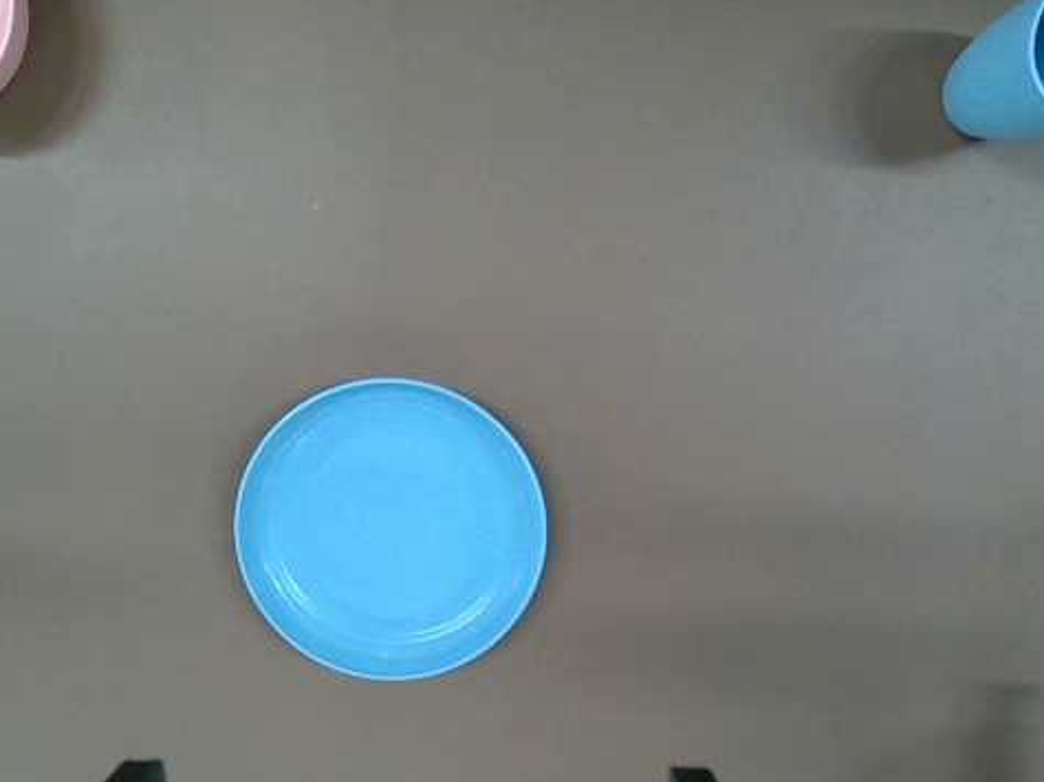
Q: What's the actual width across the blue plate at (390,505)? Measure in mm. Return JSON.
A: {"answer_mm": 198}
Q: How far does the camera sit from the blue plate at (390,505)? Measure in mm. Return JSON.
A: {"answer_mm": 557}
